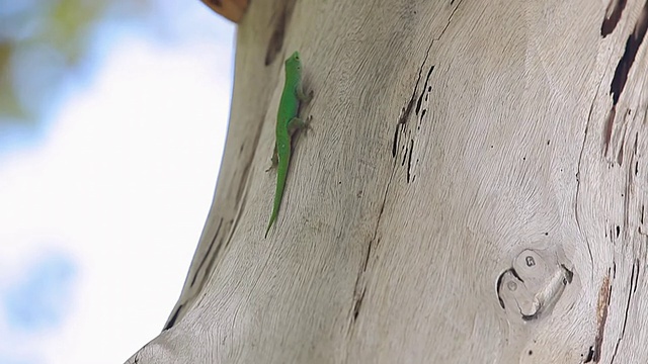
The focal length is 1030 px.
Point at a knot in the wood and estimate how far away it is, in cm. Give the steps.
Position in the image: (532, 285)
Endpoints: (505, 309), (557, 261)
Size in the image = √((557 - 505)² + (309 - 261)²) = 71 px
True size ≈ 3.9 cm
Depth = focal length · true size / size in the image = 1030 · 3.9 / 71 = 56.6 cm
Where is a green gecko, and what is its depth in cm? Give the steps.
Position in the image: (288, 125)
Endpoints: (265, 237), (298, 53)
Size in the image = √((298 - 265)² + (237 - 53)²) = 187 px
True size ≈ 13.1 cm
Depth = focal length · true size / size in the image = 1030 · 13.1 / 187 = 72.2 cm
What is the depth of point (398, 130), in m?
0.64
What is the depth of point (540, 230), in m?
0.57
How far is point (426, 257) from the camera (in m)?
0.58
